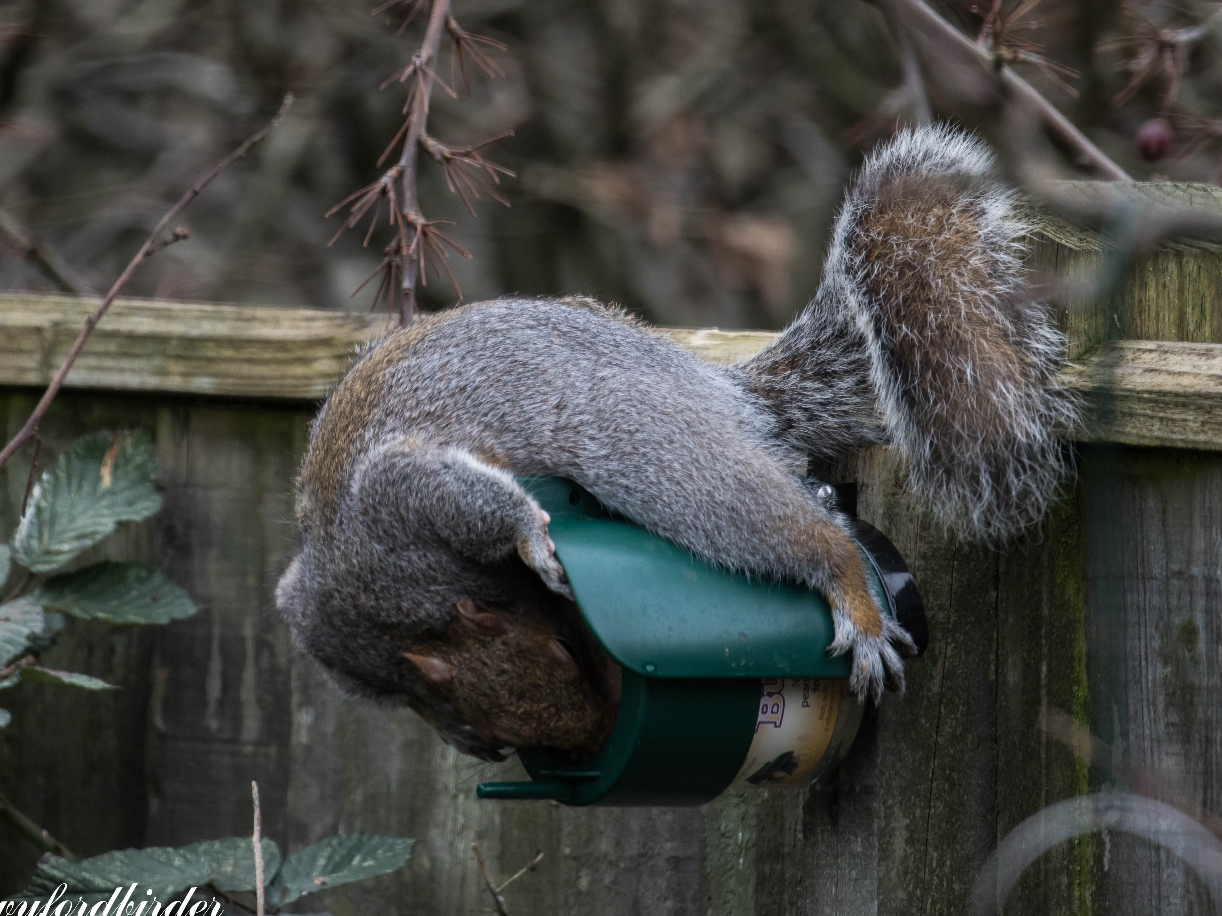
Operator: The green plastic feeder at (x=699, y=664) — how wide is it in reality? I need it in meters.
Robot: 0.114 m
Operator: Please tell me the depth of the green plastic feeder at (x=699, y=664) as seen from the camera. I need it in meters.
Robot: 0.965 m
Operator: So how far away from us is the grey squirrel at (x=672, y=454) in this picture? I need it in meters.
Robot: 1.055 m
